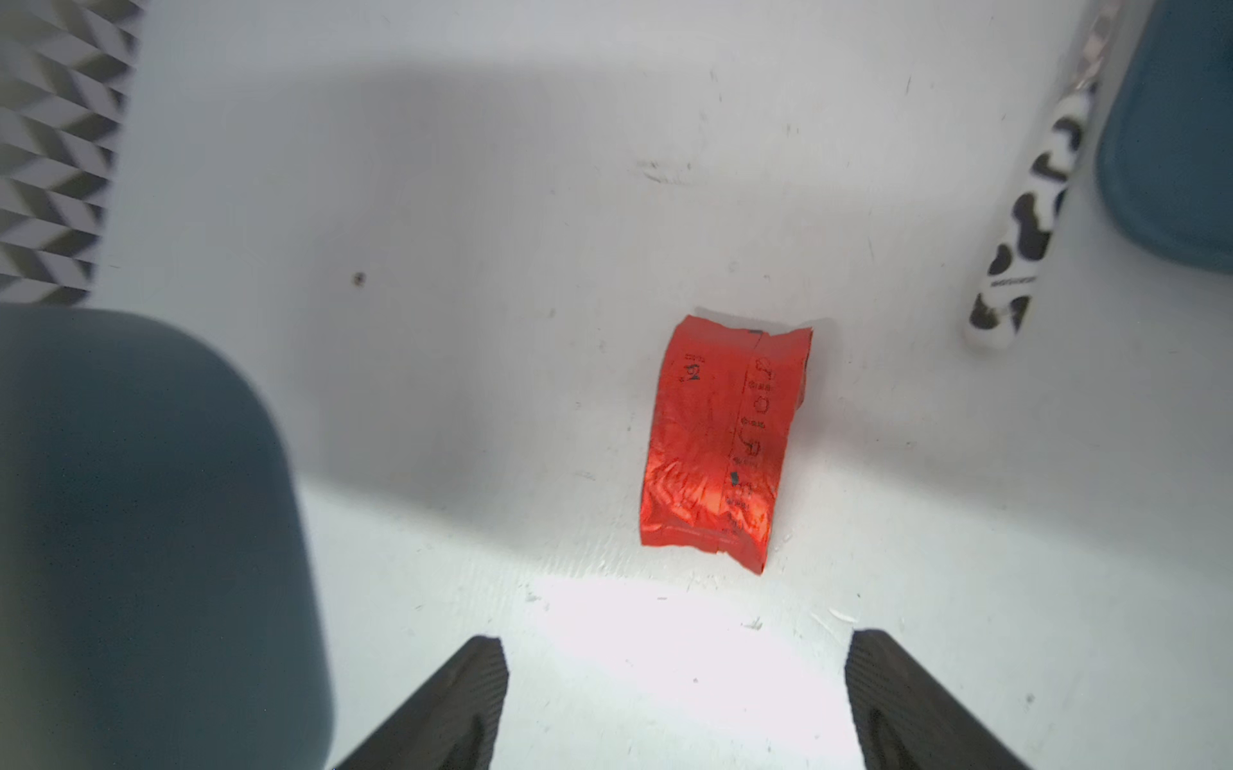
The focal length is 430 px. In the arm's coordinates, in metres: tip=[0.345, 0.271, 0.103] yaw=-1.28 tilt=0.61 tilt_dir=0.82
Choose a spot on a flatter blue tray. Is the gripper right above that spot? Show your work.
Flatter blue tray: pixel (1145, 156)
Spot straight below the gripper: (720, 547)
Error right in the picture ≈ 0.139 m
Error up in the picture ≈ 0.131 m
Picture right, in the arm's axes = (cos(yaw), sin(yaw)) = (cos(-1.28), sin(-1.28)) = (0.287, -0.958)
Picture up, in the arm's axes = (-sin(yaw), cos(yaw)) = (0.958, 0.287)
Move = error right · picture right + error up · picture up = 0.139 · (0.287, -0.958) + 0.131 · (0.958, 0.287) = (0.165, -0.096) m
Target = tip + move = (0.345, 0.271) + (0.165, -0.096) = (0.510, 0.175) m
Distance to move = √(0.165² + (-0.096)²) = 0.191 m
Lined up (within 0.02 m)? 0.191 ≥ 0.02, so no
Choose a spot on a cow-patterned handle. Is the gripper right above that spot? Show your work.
Cow-patterned handle: pixel (1008, 282)
Spot straight below the gripper: (720, 547)
Error right in the picture ≈ 0.101 m
Error up in the picture ≈ 0.095 m
Picture right, in the arm's axes = (cos(yaw), sin(yaw)) = (cos(-1.28), sin(-1.28)) = (0.287, -0.958)
Picture up, in the arm's axes = (-sin(yaw), cos(yaw)) = (0.958, 0.287)
Move = error right · picture right + error up · picture up = 0.101 · (0.287, -0.958) + 0.095 · (0.958, 0.287) = (0.120, -0.069) m
Target = tip + move = (0.345, 0.271) + (0.120, -0.069) = (0.465, 0.202) m
Distance to move = √(0.120² + (-0.069)²) = 0.138 m
Lined up (within 0.02 m)? 0.138 ≥ 0.02, so no
